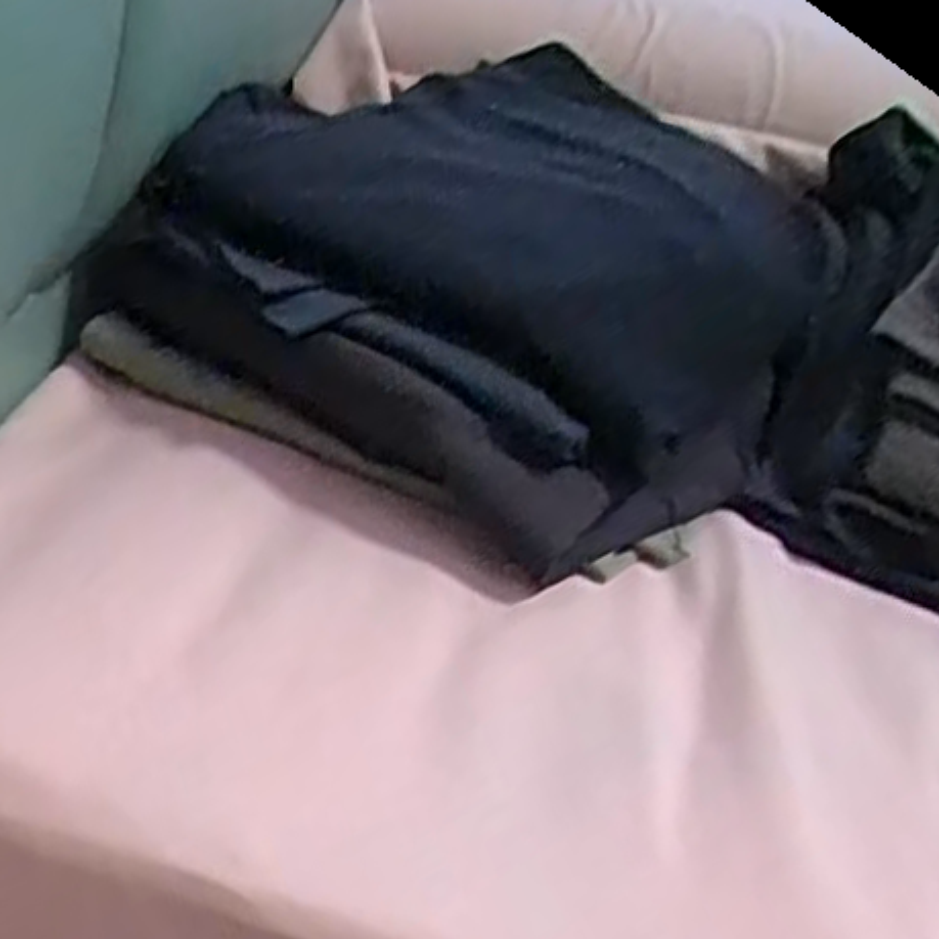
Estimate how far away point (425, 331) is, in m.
0.491
